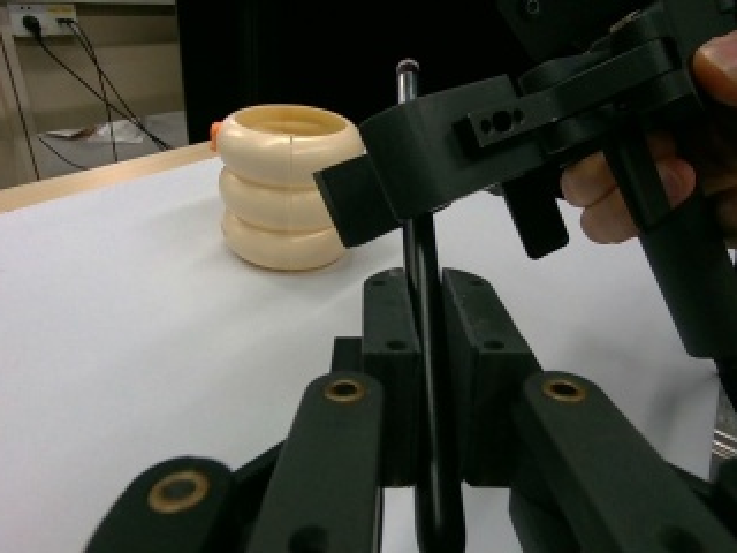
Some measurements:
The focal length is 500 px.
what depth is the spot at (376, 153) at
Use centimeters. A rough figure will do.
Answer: About 12cm
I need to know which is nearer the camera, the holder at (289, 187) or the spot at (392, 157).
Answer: The spot at (392, 157)
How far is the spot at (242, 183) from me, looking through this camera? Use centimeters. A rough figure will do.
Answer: About 33cm
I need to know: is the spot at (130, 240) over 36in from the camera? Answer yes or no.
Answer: No
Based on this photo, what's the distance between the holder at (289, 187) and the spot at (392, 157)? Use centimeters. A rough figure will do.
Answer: About 22cm
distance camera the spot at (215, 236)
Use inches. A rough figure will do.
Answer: About 16in
